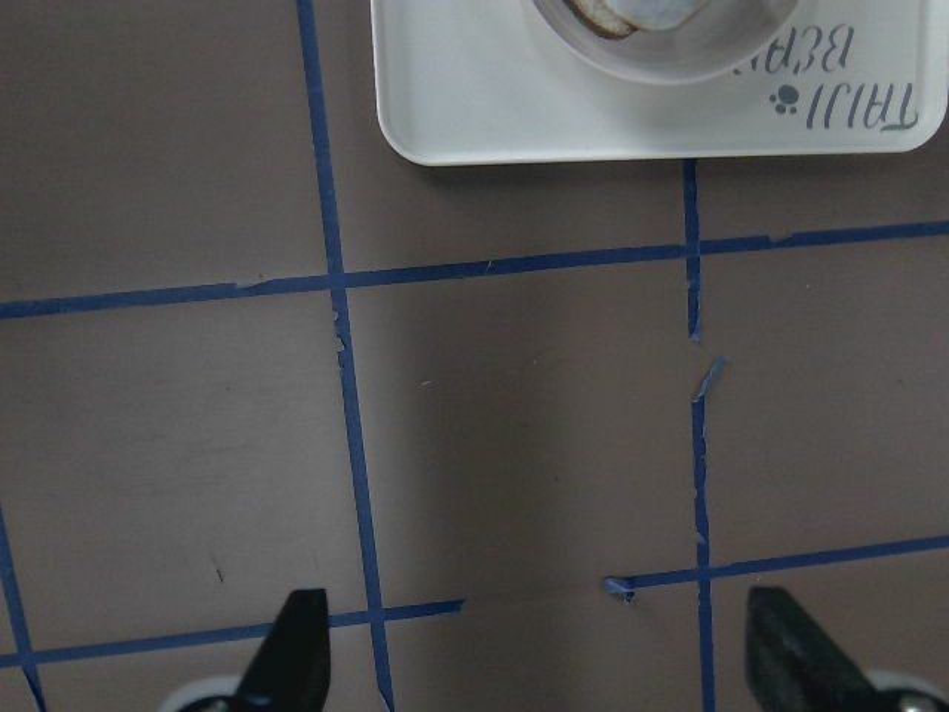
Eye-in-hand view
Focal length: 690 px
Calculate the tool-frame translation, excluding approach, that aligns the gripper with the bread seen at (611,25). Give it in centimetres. right by 7.0, up by 23.6
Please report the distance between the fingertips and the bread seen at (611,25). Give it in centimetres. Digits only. 39.4
